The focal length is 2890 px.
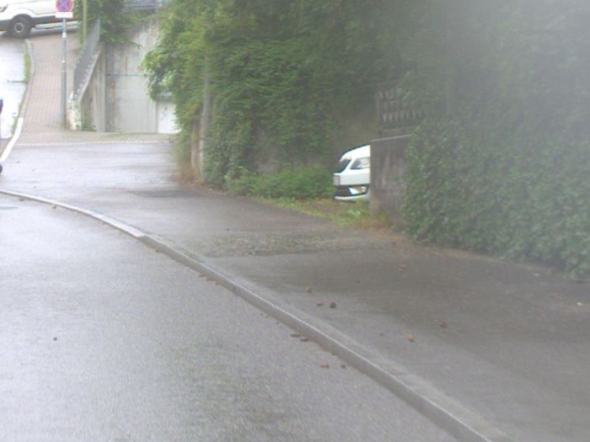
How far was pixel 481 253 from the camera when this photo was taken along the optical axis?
27354mm

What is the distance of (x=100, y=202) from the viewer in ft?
131

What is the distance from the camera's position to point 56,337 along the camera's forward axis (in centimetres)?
1942

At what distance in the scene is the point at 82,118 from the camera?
6722 centimetres

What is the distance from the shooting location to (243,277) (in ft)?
81.7

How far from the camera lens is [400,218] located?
32.9 meters

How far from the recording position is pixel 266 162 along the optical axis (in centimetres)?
4268

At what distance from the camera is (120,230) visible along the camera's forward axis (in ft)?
114

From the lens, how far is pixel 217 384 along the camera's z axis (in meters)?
16.5
